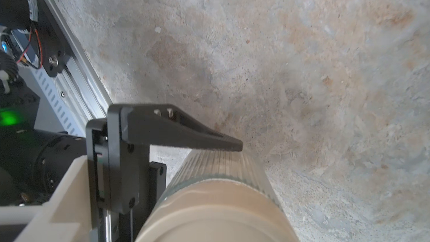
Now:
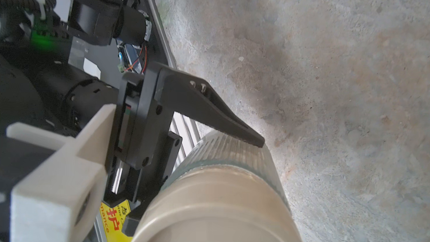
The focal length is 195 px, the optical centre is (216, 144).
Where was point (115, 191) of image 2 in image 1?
moved
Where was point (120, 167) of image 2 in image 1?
moved
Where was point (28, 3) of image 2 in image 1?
moved
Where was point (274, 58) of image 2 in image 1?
[196, 23]
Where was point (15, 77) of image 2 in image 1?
moved
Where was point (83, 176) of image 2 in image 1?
moved
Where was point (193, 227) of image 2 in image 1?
moved
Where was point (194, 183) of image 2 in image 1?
moved
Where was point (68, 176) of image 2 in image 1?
moved
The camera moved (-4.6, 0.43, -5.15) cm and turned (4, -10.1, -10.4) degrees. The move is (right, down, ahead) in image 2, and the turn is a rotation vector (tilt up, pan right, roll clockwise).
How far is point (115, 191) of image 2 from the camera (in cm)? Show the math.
In image 1: it moved, so can't triangulate
Depth ≈ 17.0 cm
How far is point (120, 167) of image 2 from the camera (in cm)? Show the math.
In image 1: it moved, so can't triangulate
Depth ≈ 16.4 cm
